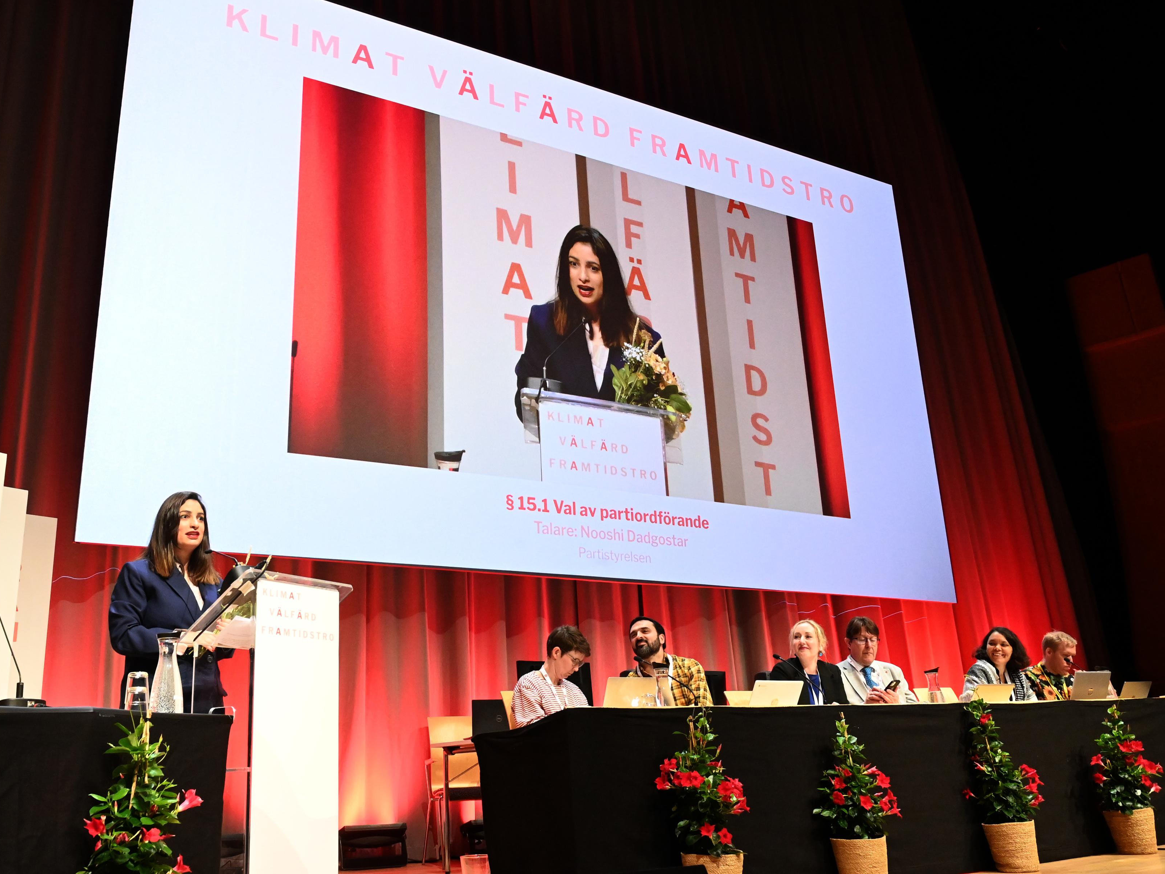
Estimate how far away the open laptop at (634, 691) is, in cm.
322.7
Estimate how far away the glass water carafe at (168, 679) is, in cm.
231.6
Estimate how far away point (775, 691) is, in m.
3.453
